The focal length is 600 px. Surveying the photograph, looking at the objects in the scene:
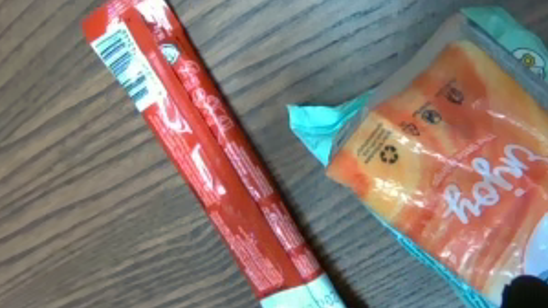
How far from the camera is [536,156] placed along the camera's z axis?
0.483 ft

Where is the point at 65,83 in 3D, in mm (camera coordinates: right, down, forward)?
(-85, -29, 234)

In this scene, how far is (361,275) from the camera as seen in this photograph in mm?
225

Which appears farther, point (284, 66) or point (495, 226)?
point (284, 66)

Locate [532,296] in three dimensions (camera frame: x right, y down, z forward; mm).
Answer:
(37, 20, 93)

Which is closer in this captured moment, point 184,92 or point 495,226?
point 495,226

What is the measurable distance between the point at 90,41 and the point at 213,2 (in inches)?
1.93

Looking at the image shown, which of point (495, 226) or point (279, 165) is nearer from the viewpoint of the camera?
point (495, 226)

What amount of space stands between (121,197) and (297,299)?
0.263 feet

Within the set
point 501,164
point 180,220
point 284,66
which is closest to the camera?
point 501,164

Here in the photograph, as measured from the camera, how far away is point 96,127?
23.5cm

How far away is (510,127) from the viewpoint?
0.144 meters

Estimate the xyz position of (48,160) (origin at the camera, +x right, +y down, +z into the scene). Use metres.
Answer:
(-0.095, 0.003, 0.244)

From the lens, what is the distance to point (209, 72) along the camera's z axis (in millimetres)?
219

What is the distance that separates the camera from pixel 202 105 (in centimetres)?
21.3

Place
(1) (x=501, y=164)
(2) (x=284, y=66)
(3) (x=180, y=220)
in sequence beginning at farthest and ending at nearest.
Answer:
1. (3) (x=180, y=220)
2. (2) (x=284, y=66)
3. (1) (x=501, y=164)

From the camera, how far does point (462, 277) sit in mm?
168

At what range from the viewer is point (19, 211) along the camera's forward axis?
254mm

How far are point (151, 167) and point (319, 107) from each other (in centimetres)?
7.7

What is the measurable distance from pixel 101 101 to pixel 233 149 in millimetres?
60

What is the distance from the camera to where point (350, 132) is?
0.159 meters

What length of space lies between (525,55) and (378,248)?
3.35 inches

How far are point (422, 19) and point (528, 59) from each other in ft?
0.127
